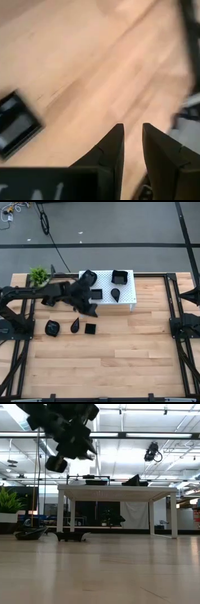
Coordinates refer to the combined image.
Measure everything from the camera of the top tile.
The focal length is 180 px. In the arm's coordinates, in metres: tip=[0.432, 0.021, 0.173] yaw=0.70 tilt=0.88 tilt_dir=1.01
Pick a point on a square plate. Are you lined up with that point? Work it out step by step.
Square plate: pixel (4, 123)
Where the gripper would land if lowered vertically: (24, 108)
Gap right in the picture ~ -0.022 m
Gap up in the picture ~ -0.015 m
Picture right, in the arm's axes = (cos(yaw), sin(yaw)) = (cos(0.70), sin(0.70)) = (0.765, 0.644)
Picture up, in the arm's axes = (-sin(yaw), cos(yaw)) = (-0.644, 0.765)
Move = gap right * picture right + gap up * picture up = -0.022 * (0.765, 0.644) + (-0.015) * (-0.644, 0.765) = (-0.007, -0.026) m
Goal = tip + move = (0.432, 0.021) + (-0.007, -0.026) = (0.425, -0.005) m
Distance to move = sqrt((-0.007)**2 + (-0.026)**2) = 0.027 m
Lined up (within 0.02 m)? 0.027 >= 0.02, so no
